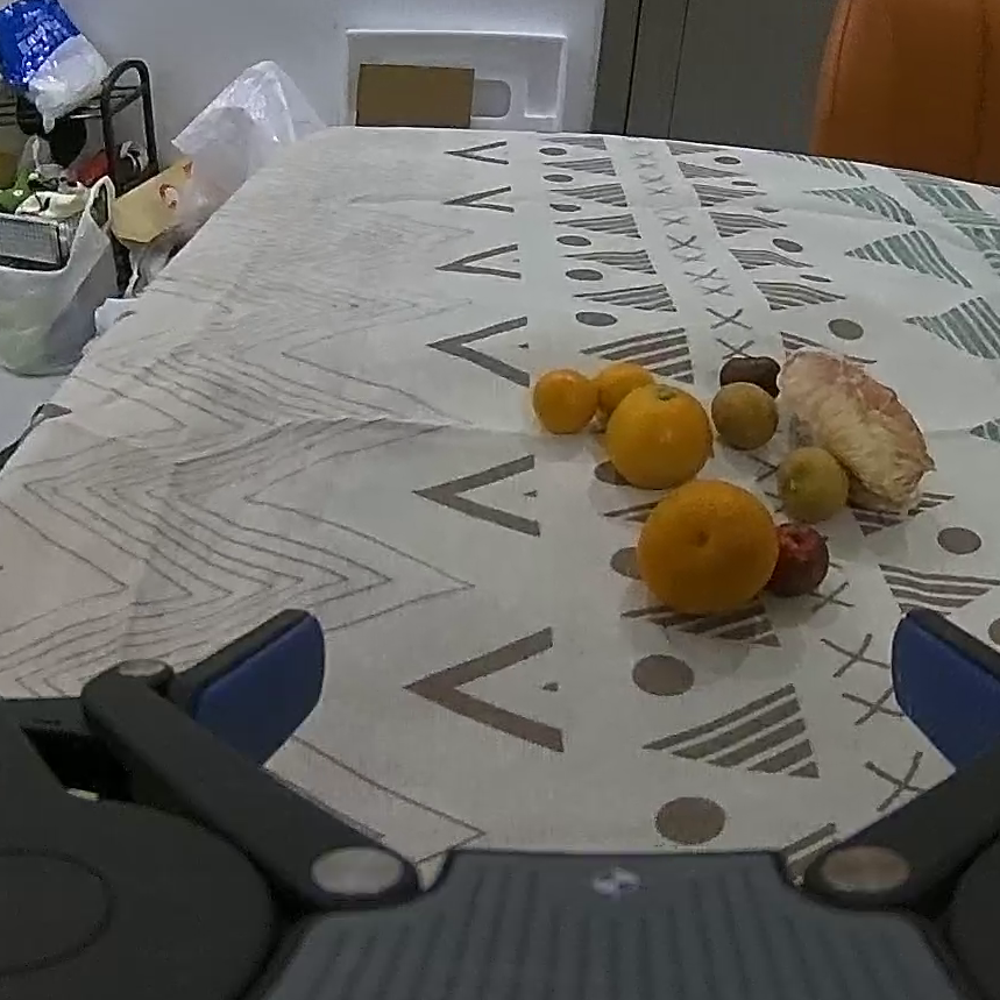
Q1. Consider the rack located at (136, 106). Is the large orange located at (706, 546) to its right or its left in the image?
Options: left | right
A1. right

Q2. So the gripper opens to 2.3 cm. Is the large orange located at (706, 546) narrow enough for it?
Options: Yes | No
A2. No

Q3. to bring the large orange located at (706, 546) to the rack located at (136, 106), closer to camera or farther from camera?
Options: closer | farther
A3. farther

